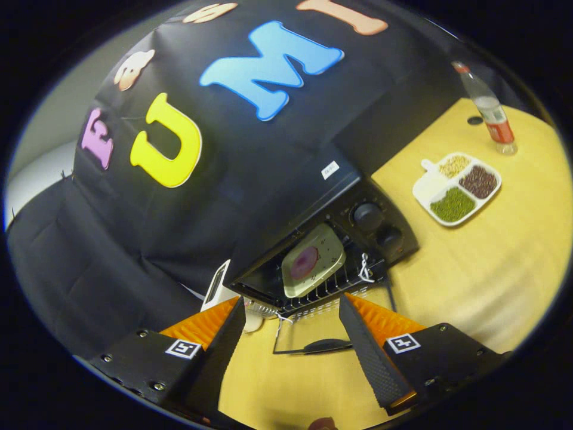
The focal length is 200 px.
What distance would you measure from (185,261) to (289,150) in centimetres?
71.7

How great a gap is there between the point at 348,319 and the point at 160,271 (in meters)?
1.101

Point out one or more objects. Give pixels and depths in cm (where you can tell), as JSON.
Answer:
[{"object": "plate", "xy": [313, 260], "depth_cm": 37.9}, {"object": "door handle", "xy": [324, 344], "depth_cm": 23.5}, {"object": "bottle", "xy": [488, 110]}]

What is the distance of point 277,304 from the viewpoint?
0.375 metres

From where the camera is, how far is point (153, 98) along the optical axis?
437 mm

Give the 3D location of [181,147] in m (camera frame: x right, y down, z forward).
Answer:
(-0.351, -0.260, 0.538)

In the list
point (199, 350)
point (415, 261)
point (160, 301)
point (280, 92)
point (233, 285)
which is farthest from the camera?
point (160, 301)

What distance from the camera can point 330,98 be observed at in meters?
0.466

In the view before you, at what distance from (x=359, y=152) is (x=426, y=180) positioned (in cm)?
25.9

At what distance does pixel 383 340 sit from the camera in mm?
68

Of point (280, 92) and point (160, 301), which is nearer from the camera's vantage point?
point (280, 92)

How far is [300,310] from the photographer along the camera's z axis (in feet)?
1.163

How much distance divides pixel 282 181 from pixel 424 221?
43.2 centimetres

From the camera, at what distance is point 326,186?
10.79 inches

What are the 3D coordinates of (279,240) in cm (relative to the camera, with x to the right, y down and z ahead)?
(-1.1, 4.4, 28.1)

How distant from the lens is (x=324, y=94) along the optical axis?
1.512 ft

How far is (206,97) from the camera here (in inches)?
18.09

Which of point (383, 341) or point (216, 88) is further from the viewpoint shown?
point (216, 88)
